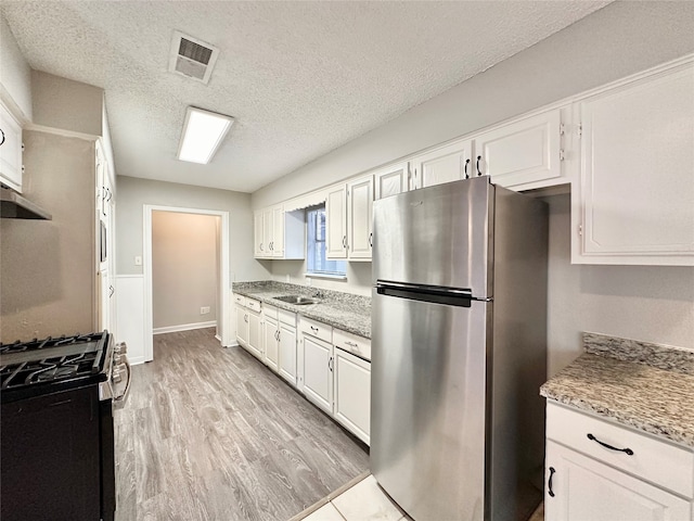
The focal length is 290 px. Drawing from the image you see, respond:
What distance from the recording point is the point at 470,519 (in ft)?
4.23

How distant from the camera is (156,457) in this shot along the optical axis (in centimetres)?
209

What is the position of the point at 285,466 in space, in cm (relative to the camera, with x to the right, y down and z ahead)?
(-42, 140, 200)

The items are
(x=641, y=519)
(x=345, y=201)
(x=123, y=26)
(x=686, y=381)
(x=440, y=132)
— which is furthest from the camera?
(x=345, y=201)

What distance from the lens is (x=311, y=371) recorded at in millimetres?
2674

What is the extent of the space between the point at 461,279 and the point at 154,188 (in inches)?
172

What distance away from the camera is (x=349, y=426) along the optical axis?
2.23m

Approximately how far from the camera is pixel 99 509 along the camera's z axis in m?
1.27

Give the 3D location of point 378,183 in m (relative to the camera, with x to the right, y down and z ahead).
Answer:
(0.26, -0.63, 2.42)

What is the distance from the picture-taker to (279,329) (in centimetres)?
325

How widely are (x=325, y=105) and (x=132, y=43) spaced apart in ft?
3.74

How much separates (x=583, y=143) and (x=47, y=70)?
285cm

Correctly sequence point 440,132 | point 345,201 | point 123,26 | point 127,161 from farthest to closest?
point 127,161, point 345,201, point 440,132, point 123,26

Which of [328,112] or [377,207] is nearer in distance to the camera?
[377,207]

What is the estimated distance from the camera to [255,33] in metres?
1.44

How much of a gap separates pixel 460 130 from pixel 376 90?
608mm

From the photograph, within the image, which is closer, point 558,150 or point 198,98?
point 558,150

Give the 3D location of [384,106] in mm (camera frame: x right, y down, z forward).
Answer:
(275, -1126, 2158)

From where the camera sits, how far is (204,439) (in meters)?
2.29

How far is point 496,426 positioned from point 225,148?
3.08 metres

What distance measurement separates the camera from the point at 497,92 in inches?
66.0

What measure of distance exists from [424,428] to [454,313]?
626 millimetres

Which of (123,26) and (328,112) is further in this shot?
(328,112)
